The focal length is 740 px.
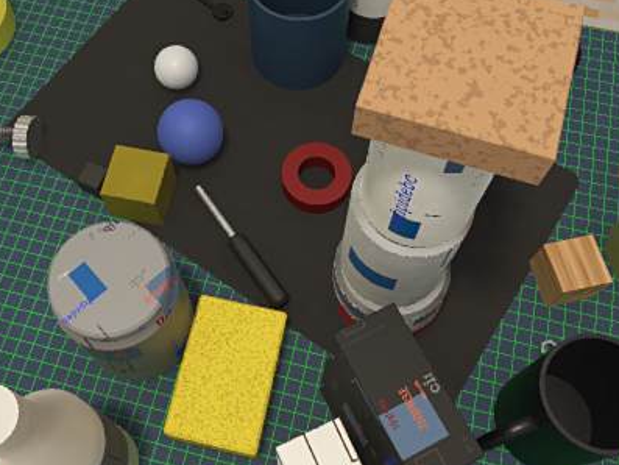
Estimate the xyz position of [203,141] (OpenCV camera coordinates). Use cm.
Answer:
(-8.9, -7.6, 61.2)

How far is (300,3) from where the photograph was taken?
70.2 cm

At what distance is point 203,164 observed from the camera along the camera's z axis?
0.654 metres

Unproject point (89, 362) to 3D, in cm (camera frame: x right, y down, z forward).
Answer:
(-17.5, 10.3, 58.5)

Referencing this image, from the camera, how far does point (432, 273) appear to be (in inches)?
18.77

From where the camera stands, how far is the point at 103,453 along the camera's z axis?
450 millimetres

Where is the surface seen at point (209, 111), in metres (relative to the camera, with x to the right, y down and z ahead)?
(-0.085, -0.102, 0.619)

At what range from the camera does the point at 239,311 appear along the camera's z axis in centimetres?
57.0

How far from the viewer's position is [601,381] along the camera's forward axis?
1.785ft

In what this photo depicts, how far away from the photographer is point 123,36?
70.5cm

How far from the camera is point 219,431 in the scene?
1.760 feet

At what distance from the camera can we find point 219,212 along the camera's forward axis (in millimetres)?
625
